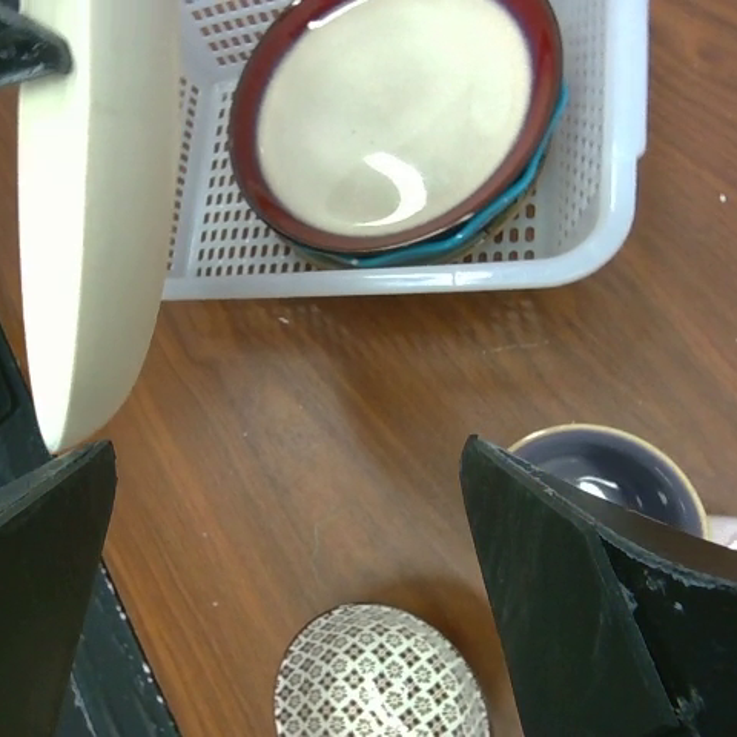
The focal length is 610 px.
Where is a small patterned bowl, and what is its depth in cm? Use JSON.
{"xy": [369, 668], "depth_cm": 30.9}
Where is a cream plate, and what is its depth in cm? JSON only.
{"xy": [396, 103], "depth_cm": 36.4}
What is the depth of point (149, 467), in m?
0.470
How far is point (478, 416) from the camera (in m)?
0.378
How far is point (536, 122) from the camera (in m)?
0.319
